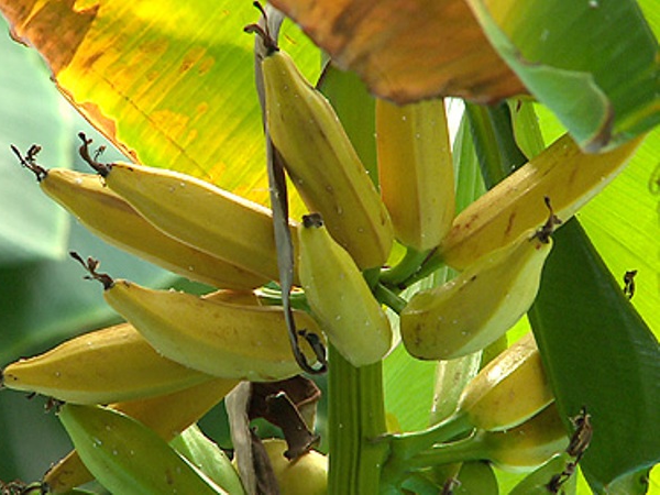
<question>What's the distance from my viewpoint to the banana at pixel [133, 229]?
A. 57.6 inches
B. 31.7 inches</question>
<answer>B</answer>
